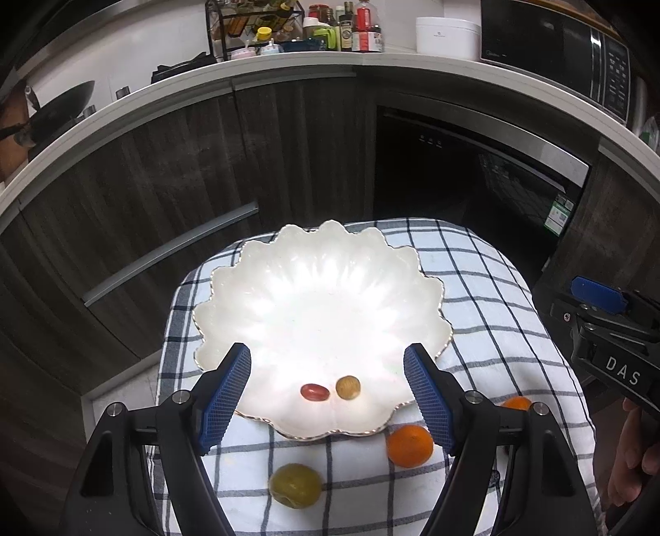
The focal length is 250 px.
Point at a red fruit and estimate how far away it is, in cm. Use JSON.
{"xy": [314, 392], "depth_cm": 24.5}
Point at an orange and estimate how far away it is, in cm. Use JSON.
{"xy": [409, 445], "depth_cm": 18.7}
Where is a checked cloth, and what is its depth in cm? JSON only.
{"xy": [487, 297], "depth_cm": 33.1}
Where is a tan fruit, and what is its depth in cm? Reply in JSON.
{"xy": [347, 388], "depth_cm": 23.7}
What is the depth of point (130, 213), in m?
0.447
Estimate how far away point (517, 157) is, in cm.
36.8
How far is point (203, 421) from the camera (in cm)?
6.4
